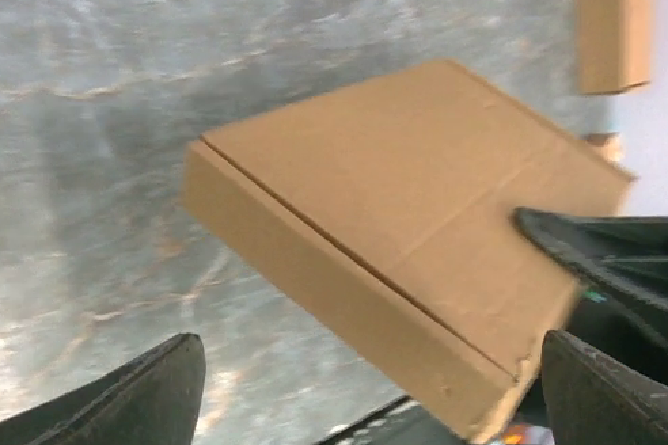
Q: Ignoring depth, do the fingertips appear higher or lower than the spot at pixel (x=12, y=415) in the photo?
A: higher
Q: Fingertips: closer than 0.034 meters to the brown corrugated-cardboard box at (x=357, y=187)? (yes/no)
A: no
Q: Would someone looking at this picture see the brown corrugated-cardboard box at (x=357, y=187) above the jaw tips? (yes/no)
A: yes
